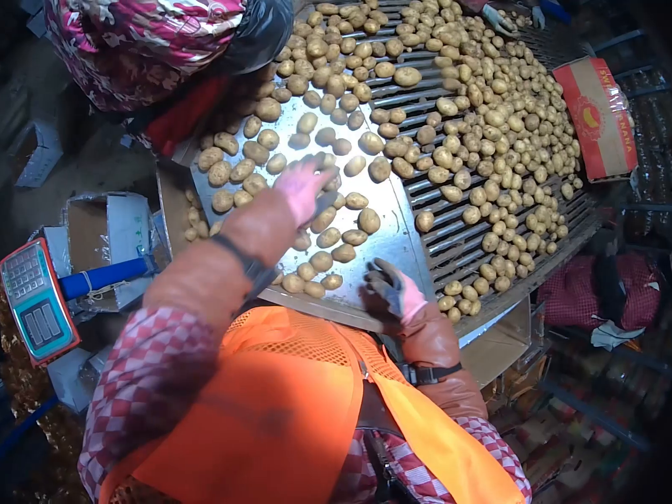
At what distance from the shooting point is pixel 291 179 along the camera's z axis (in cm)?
44.6

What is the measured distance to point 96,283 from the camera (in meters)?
0.456

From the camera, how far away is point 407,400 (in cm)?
23.4

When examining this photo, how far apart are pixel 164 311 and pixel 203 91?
389 millimetres

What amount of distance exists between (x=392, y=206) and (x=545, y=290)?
0.919 meters

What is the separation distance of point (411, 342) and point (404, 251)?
22.9 cm

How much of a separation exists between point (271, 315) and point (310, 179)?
0.263 meters

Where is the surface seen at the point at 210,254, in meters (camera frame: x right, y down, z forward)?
(-0.164, 0.004, 0.311)

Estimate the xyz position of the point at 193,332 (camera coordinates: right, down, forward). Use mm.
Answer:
(-151, 89, 238)

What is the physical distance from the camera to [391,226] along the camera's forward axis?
0.572 metres

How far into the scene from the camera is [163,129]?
0.373 meters

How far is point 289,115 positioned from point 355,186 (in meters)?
0.218

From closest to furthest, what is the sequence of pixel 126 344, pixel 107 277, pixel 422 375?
1. pixel 126 344
2. pixel 422 375
3. pixel 107 277

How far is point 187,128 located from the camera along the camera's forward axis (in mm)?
393

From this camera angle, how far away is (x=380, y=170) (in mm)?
514

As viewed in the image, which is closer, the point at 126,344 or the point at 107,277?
the point at 126,344

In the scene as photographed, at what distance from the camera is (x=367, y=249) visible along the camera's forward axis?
22.43 inches

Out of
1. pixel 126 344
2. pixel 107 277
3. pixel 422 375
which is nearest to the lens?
pixel 126 344

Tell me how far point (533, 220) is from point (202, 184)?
2.899 ft

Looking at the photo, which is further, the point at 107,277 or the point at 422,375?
the point at 107,277

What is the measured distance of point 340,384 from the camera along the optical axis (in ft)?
0.726

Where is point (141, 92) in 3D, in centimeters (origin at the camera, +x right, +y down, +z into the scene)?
(-27.5, -23.0, 23.8)
